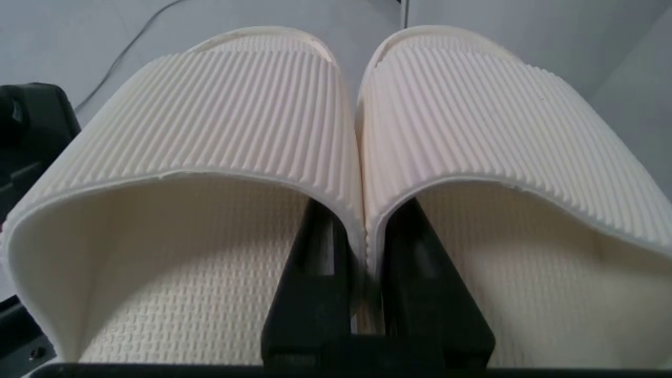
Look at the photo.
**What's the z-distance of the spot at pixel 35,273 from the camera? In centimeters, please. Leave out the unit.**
10.5

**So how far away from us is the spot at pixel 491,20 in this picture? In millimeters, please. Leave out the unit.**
347

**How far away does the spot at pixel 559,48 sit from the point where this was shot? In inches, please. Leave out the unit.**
11.7

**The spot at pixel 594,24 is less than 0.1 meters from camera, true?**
no

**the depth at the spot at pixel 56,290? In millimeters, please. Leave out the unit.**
110

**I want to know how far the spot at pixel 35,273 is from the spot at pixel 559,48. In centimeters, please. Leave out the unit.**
37.7

